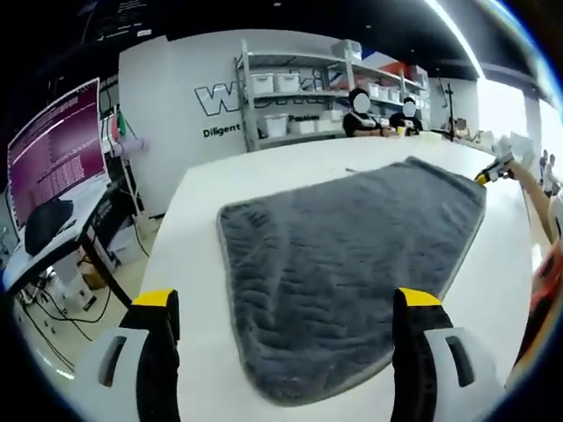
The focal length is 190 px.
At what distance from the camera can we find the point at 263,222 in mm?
292

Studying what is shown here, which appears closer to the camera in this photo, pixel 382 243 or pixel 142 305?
pixel 142 305

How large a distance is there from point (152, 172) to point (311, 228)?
2.604 metres

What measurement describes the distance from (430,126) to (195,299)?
584.3 cm

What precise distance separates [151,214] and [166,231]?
99.83 inches

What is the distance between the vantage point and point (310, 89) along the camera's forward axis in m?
2.568

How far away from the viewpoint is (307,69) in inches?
94.67

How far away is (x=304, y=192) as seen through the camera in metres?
0.375

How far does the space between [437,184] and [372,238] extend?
13.04 inches

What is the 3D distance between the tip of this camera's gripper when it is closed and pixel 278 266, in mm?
81

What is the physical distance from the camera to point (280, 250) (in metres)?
0.230

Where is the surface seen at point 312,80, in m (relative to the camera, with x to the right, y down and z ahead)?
(0.463, -2.174, 2.530)

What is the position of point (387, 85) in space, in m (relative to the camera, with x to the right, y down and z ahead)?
(2.311, -2.825, 3.021)

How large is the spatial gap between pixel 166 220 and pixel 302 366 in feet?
1.293

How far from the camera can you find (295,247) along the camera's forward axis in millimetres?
231

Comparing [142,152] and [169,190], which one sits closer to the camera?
[142,152]

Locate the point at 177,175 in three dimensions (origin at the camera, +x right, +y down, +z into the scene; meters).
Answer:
(-1.496, -0.496, 2.255)

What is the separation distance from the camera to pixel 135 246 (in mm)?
1380

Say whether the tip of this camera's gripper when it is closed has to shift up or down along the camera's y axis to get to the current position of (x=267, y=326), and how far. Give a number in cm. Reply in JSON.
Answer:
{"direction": "down", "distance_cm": 5.0}

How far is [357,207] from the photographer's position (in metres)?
0.304

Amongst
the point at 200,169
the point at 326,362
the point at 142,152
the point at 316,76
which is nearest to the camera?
the point at 326,362

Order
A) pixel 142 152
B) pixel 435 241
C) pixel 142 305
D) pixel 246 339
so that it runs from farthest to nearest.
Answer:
pixel 142 152, pixel 435 241, pixel 246 339, pixel 142 305

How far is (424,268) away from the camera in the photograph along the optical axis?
0.158m

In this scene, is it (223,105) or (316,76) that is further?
(316,76)

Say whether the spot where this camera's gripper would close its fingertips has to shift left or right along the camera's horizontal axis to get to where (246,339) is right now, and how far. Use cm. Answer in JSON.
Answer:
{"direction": "left", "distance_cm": 3.0}

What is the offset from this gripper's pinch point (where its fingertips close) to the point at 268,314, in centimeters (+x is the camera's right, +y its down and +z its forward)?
(-1.2, 4.3, 2.7)

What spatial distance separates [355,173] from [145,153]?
256.8 cm
